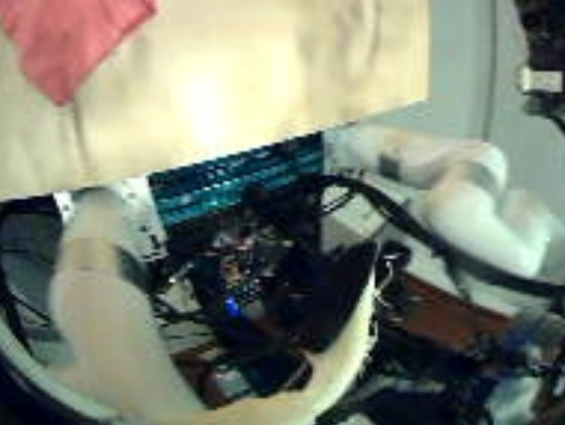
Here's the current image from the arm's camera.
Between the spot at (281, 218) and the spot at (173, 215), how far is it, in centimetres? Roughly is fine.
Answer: About 21 cm apart.
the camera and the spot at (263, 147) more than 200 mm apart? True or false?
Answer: true
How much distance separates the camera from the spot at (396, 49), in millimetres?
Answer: 374 mm.
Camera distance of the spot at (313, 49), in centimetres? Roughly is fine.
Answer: The depth is 27 cm.
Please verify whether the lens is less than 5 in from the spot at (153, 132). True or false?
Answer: false
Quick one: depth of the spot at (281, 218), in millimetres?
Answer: Its depth is about 492 mm.
